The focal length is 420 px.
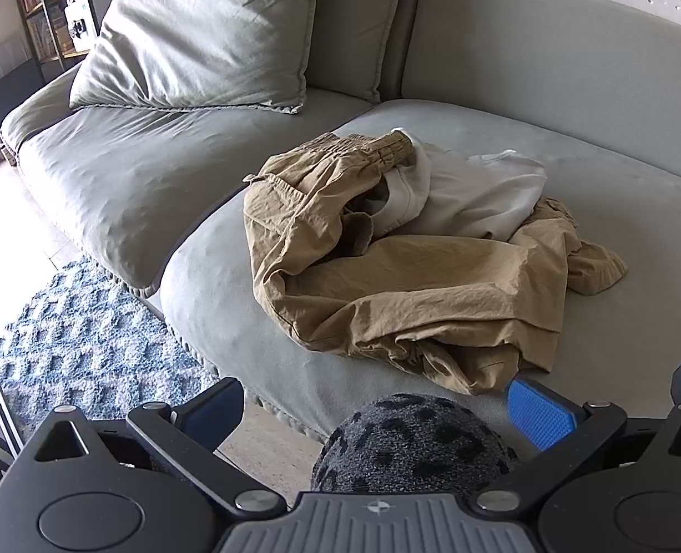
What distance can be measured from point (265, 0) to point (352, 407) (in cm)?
72.9

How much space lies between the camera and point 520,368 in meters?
0.298

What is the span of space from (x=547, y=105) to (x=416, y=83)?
0.276 metres

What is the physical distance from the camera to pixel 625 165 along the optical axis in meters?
0.532

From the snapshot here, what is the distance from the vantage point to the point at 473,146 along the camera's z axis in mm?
592

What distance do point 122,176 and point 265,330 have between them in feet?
1.490

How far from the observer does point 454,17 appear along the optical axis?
2.249ft

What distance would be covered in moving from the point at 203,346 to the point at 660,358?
474 mm

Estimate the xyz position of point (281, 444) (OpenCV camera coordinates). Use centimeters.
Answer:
(-10.9, 29.5, 68.6)

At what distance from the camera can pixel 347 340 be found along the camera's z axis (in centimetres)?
30.4

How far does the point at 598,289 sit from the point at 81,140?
1.065 metres

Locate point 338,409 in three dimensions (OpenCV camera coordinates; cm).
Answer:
(-0.3, 11.3, 34.1)

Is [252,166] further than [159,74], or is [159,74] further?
[159,74]

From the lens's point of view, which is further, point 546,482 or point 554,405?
point 554,405

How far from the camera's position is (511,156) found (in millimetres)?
461

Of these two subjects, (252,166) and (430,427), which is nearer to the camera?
(430,427)

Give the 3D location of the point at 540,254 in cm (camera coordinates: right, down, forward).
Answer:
(16.3, -1.9, 31.2)

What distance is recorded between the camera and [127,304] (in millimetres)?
962

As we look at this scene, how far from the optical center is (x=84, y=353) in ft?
2.830

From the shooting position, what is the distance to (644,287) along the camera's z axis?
14.37 inches

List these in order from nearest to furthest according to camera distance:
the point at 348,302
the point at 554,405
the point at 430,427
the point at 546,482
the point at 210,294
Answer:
the point at 546,482
the point at 554,405
the point at 430,427
the point at 348,302
the point at 210,294

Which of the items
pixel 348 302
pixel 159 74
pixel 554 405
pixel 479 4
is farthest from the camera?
pixel 159 74

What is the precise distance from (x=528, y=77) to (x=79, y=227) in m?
0.850
